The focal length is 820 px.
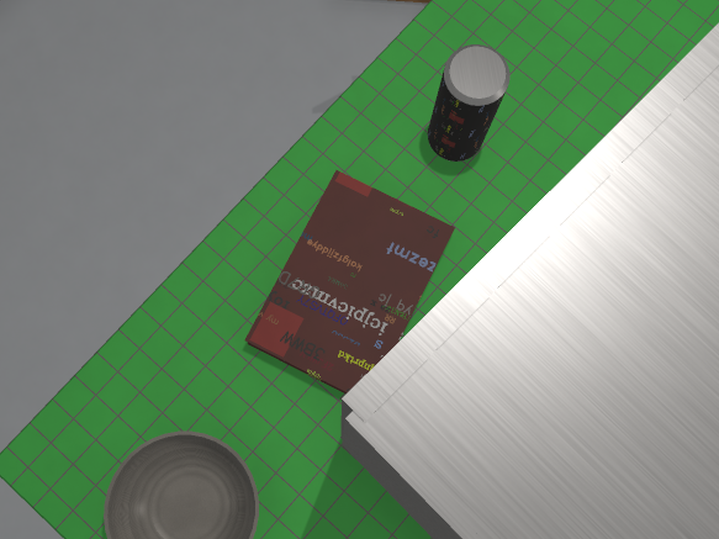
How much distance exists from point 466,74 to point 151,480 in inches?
16.84

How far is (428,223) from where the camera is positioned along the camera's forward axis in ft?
2.423

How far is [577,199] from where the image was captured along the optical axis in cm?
27.1

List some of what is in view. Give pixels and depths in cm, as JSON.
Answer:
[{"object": "can", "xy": [468, 101], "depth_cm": 65.0}, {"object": "book", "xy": [349, 284], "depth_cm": 72.4}, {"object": "bowl", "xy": [181, 506], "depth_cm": 69.8}]

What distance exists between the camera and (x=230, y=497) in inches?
27.51

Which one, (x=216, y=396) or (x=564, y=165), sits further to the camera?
(x=564, y=165)

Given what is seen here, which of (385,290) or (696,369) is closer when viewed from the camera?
(696,369)

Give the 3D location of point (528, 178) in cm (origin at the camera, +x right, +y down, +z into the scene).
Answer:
(16.0, -8.6, 77.6)

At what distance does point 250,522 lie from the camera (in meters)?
0.670

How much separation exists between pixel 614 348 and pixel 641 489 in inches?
1.72

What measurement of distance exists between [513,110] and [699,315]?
0.555m

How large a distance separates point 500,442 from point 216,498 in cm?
49.7

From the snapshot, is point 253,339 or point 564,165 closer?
point 253,339

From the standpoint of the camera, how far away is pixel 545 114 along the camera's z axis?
31.15 inches

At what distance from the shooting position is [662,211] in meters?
0.271

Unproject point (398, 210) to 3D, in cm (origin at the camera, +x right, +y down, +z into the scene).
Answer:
(3.6, -5.3, 74.1)

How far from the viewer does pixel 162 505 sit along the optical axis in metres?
0.697

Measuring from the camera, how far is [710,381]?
0.259 meters
